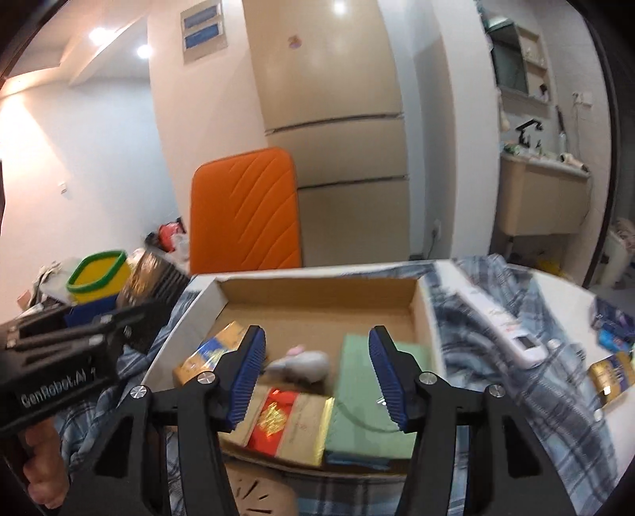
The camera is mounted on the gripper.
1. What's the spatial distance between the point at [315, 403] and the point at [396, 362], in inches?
About 4.0 in.
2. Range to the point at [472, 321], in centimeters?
20.0 cm or so.
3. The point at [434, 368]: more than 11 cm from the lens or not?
yes
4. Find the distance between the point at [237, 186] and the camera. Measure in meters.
Roughly 0.529 m from the viewpoint.
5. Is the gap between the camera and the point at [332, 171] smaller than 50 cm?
no
